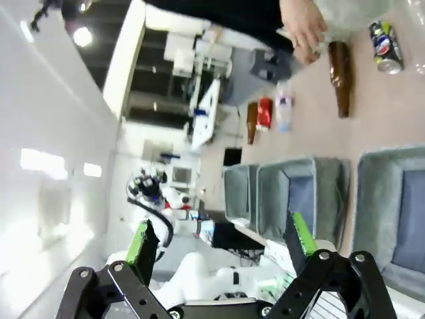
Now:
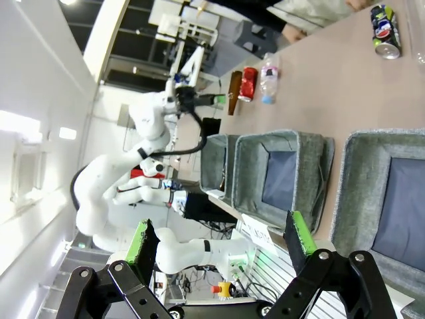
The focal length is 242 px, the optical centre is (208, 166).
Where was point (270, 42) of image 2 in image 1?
[284, 67]
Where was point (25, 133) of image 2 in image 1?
[50, 172]
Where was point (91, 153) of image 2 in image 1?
[117, 189]
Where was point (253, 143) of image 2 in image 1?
[273, 171]
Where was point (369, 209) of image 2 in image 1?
[386, 224]
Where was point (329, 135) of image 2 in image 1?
[345, 158]
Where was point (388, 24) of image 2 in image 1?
[386, 40]
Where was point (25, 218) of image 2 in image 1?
[53, 252]
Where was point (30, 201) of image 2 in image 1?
[57, 236]
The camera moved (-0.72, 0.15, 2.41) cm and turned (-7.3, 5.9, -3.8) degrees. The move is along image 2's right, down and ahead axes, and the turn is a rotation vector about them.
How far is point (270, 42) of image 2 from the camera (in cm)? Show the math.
Match in image 1: (284, 67)
Lens distortion: too large to triangulate
Depth by eye ~ 186.4 cm
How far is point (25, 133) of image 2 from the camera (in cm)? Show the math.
Match in image 1: (50, 172)
Lens distortion: too large to triangulate
Depth by eye ~ 224.3 cm
